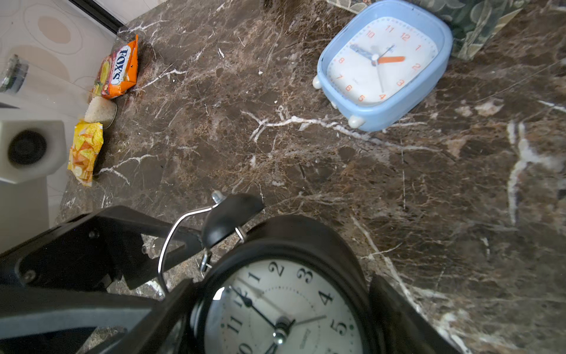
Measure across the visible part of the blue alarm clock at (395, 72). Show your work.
True size ≈ 9.4 cm
Edges: (348, 24), (422, 99)
Apparent size = √((422 - 348)² + (99 - 24)²) = 105 px
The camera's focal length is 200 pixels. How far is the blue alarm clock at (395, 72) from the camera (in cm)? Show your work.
Depth = focal length × true size / apparent size = 200 × 9.4 / 105 = 17.9 cm
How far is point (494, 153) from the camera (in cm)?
14.9
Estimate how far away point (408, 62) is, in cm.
16.1
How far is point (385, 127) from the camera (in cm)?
18.4
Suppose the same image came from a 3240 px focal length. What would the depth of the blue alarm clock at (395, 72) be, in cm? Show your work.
Depth = focal length × true size / apparent size = 3240 × 9.4 / 105 = 290.1 cm
